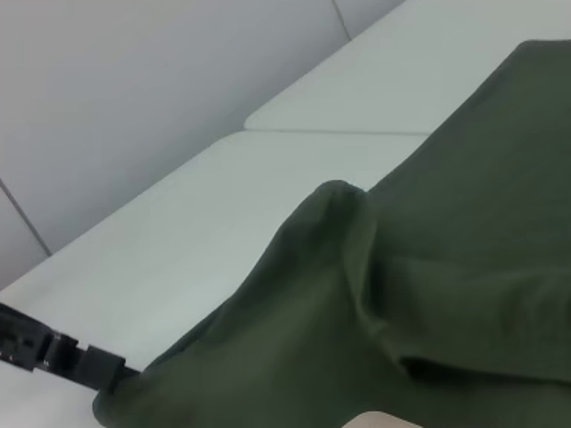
**distance from camera to the shirt at (538, 282)? Answer in a sentence.**
Its depth is about 44.5 cm.

**How far off is point (541, 103) from whoever took this picture? Answer in a sentence.**
It's 61.4 cm away.

**What distance is point (333, 226) from the camera at? Tell me briefly.**
Around 54.2 cm.

**Point (520, 24) is how far from the camera? Answer in a sentence.**
I'd estimate 77.4 cm.

